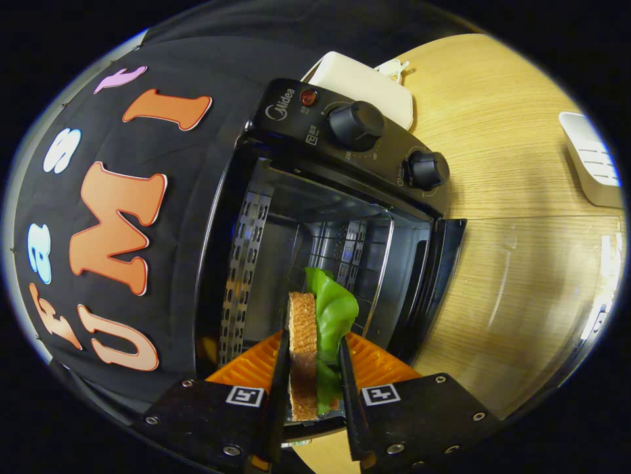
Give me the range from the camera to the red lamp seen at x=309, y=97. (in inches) ~3.9 in
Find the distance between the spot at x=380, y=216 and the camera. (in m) ~0.164 m
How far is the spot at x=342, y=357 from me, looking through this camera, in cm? ~9.5 cm
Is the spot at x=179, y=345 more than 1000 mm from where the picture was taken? No
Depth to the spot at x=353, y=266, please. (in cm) ~22.0 cm
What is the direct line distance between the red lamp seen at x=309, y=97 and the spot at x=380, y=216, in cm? ~11.2 cm
